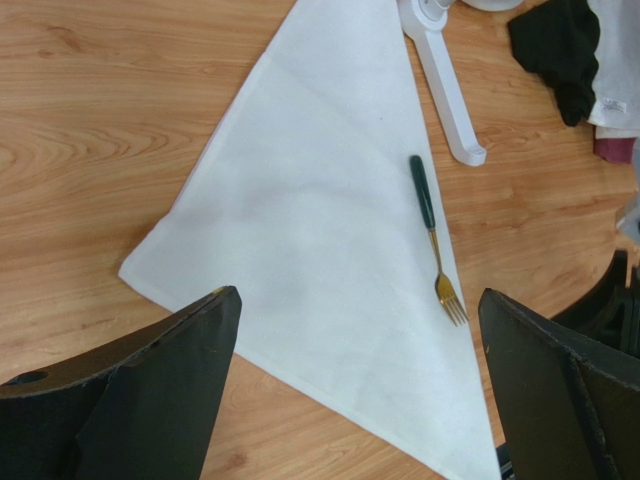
The range from the camera to the fork at (434,235) is 47.7 cm.
The distance from the camera to the cream-white napkin at (319,231) is 41.6 cm.
In the depth comparison of the spot at (474,449) and the spot at (201,264), the closer one is the spot at (201,264).
The range from the camera to the spot at (587,438) is 7.4 cm.
